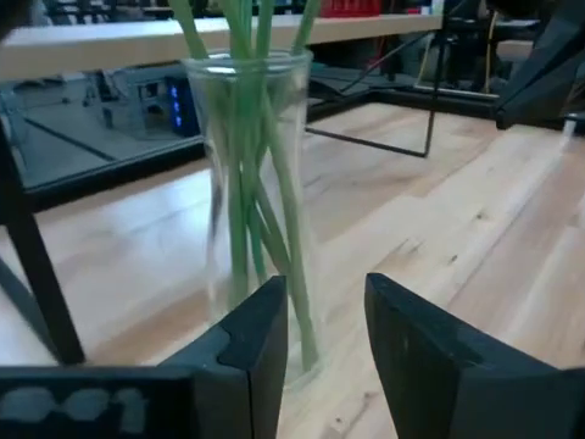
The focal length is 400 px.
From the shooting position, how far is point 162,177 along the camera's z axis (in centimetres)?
42.1

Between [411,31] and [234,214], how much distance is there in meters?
0.288

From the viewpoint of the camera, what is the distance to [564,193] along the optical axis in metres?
0.374

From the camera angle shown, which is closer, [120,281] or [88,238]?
[120,281]

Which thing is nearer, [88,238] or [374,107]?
[88,238]

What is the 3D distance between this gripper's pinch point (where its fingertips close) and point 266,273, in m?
0.048

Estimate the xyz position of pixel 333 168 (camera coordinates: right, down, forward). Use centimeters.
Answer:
(4.5, -5.6, 43.9)

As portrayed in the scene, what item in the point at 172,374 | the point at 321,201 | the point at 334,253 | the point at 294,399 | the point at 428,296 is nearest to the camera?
the point at 172,374

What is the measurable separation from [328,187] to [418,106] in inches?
14.76

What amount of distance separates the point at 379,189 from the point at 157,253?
0.704 ft

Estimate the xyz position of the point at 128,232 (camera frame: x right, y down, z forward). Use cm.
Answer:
(-13.2, 1.0, 31.7)

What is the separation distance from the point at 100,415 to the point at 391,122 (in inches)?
24.65

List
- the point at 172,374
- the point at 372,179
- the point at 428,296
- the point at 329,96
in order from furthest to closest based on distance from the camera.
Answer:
the point at 329,96, the point at 372,179, the point at 428,296, the point at 172,374

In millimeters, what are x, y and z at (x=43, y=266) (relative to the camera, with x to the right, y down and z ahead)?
(-110, 21, 173)

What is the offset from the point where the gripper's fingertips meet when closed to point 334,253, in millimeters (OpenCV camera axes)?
(20, 4, 179)

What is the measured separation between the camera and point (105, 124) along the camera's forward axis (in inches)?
138.29

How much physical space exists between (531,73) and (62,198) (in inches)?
14.76

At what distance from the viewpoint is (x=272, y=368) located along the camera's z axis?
0.073 metres

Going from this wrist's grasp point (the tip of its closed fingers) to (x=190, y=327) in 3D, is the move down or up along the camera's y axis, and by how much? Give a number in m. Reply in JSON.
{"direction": "down", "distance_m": 0.041}

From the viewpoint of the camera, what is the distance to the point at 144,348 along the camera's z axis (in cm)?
20.8

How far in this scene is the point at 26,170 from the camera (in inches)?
100.06

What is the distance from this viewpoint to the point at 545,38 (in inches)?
8.05

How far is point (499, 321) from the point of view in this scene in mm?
222

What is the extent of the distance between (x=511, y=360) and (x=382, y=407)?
5.15 inches

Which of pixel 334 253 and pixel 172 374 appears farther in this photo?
pixel 334 253

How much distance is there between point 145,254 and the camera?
0.949 ft

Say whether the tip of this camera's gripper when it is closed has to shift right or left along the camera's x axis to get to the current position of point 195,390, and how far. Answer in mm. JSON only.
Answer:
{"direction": "left", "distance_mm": 19}
